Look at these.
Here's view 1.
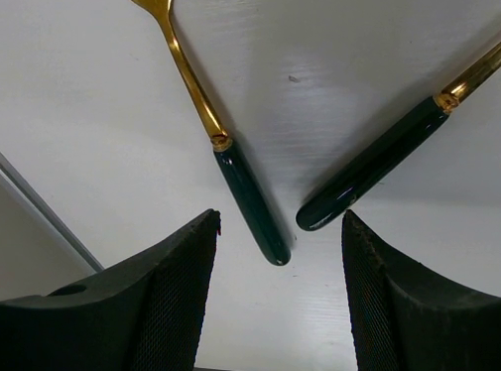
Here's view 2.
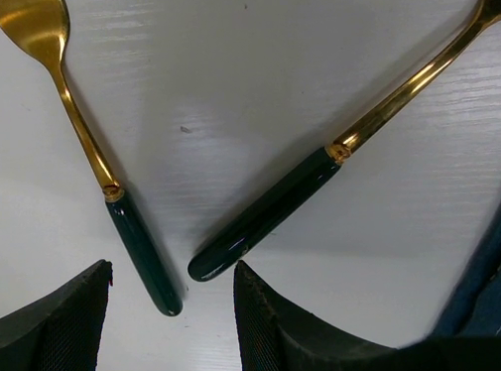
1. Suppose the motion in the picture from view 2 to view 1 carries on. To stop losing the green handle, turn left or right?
right
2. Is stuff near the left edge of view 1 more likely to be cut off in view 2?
yes
